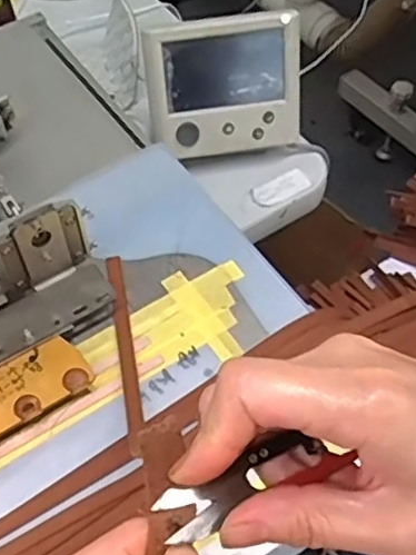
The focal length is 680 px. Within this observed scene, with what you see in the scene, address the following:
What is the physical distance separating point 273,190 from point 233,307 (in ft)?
1.037

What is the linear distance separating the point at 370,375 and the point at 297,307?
0.497 metres

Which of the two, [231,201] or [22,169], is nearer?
[22,169]

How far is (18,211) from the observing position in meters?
0.669

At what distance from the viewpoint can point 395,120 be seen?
193.4 centimetres

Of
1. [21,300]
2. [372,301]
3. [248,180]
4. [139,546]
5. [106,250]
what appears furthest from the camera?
[372,301]

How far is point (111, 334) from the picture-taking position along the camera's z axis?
26.84 inches

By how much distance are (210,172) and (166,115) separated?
96 millimetres

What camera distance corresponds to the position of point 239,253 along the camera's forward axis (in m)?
0.742

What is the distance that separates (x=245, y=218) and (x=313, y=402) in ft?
2.511

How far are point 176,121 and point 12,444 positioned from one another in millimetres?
493

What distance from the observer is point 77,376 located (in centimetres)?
62.9

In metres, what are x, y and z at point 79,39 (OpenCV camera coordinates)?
(-0.211, -0.387, 1.153)

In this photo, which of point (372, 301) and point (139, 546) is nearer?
point (139, 546)

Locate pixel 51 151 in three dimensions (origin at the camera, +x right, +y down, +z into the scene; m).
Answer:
(-0.187, -0.149, 0.828)

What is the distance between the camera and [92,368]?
65.7cm

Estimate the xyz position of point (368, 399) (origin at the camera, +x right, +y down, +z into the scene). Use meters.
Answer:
(0.046, 0.035, 0.194)

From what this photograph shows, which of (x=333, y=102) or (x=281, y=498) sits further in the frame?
(x=333, y=102)

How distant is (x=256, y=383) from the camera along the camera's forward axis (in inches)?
7.85

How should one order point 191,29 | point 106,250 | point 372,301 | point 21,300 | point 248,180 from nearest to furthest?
point 21,300
point 106,250
point 191,29
point 248,180
point 372,301

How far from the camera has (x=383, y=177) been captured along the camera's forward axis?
6.932 ft

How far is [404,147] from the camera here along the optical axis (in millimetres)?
1982

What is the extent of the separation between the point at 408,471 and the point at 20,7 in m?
1.185
